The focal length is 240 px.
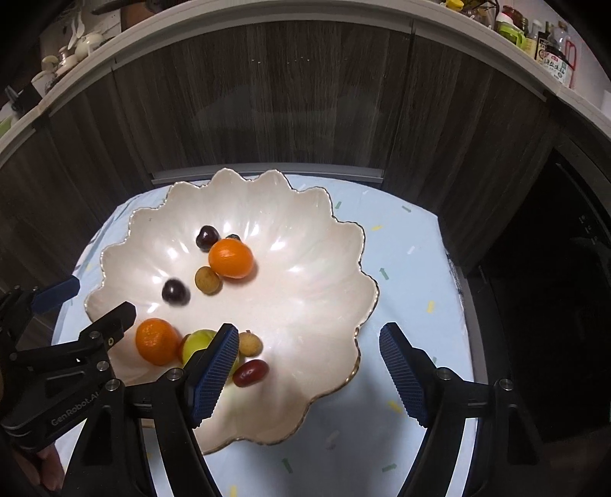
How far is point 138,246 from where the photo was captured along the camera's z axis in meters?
0.229

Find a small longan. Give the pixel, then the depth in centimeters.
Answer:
[250, 344], 19.3 centimeters

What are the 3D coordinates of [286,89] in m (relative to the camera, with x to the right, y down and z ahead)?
(-0.041, -0.313, 0.340)

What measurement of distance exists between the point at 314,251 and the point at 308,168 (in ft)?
0.973

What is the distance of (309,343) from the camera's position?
20.3cm

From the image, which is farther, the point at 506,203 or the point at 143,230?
the point at 506,203

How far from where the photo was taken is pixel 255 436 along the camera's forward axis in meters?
0.122

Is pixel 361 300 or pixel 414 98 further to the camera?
pixel 414 98

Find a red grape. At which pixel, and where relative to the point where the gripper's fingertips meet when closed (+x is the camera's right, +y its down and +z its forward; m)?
(250, 373), offset (-0.050, 0.057, 0.051)

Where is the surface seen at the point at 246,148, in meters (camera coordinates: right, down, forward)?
(-0.133, -0.245, 0.448)

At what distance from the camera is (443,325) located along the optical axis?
0.715 feet

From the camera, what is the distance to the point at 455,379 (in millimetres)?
64

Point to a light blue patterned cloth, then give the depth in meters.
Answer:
(409,268), 0.262 meters

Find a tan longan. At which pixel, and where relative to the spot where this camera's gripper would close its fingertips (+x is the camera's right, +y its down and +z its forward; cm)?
[207, 280], offset (-10.6, -1.9, 9.9)

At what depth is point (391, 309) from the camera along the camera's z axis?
0.768 feet

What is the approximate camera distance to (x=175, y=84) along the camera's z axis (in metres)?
0.305

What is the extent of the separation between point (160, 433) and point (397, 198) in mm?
364

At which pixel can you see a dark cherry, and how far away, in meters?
(207, 238), 0.257 meters

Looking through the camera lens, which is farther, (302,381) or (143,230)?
(143,230)

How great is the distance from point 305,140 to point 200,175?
255 millimetres

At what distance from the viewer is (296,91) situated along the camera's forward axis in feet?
1.124

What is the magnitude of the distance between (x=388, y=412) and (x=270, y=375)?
0.373 ft

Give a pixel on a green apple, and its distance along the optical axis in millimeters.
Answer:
(199,340), 166 millimeters
